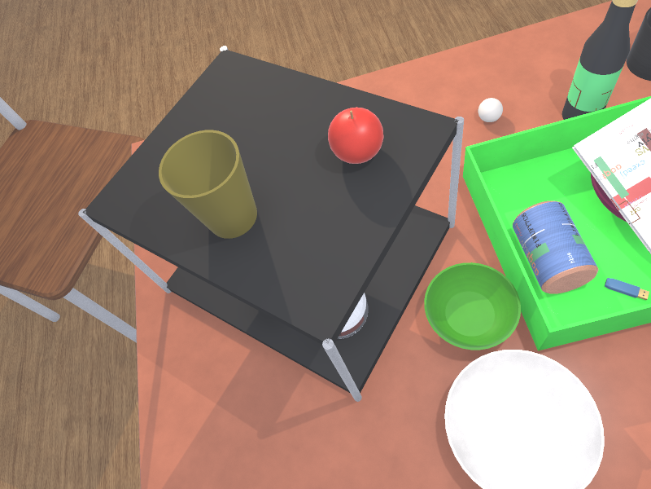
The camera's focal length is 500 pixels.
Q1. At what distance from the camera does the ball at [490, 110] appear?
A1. 83.4cm

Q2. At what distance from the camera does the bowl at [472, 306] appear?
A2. 71.3cm

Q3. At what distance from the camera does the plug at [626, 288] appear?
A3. 68.0cm

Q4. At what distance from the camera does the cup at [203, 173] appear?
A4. 54.2cm

